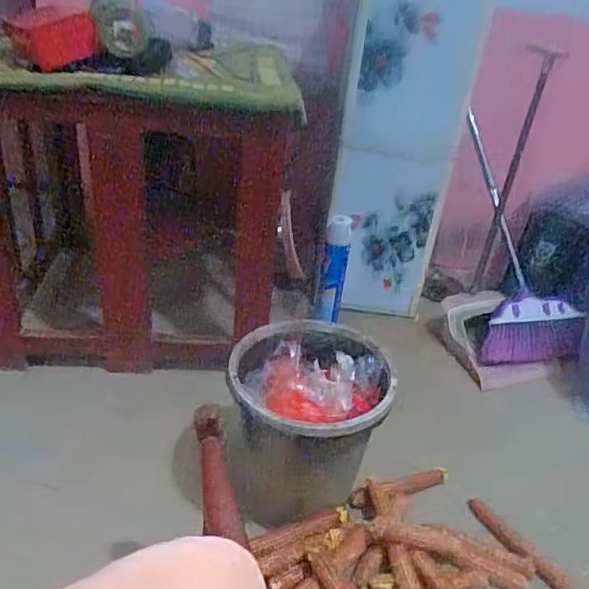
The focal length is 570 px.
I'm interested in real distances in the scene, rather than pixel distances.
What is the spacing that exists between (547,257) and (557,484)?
0.637m

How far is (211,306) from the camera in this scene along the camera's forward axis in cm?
157.2

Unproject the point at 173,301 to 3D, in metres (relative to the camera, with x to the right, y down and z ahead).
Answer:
(-0.329, 0.020, 1.546)

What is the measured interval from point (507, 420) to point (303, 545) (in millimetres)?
749

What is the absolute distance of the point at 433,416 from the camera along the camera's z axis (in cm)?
151.6

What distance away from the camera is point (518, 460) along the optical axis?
1391mm

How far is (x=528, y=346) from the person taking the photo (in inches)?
58.79

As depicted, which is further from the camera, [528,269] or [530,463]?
[528,269]

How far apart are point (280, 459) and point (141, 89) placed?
688 mm

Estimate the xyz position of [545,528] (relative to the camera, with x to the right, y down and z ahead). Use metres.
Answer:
(0.557, 0.519, 1.259)

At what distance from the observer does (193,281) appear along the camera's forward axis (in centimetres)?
155.3

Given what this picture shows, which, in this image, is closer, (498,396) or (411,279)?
(498,396)

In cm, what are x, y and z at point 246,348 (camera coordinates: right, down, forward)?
(-8.2, 9.2, 96.4)

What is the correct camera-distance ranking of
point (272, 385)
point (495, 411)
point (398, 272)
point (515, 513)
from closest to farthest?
point (272, 385)
point (515, 513)
point (495, 411)
point (398, 272)

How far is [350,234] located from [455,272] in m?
0.500

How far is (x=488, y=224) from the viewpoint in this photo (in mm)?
1699

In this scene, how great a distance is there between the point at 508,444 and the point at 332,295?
0.575 meters

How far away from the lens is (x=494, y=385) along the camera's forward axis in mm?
1483

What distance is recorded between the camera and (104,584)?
1.266ft

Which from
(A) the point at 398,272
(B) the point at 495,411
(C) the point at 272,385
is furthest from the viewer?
(A) the point at 398,272

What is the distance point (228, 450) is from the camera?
3.106 feet

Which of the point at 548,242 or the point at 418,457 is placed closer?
the point at 418,457

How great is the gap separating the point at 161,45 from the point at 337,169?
55.8 cm
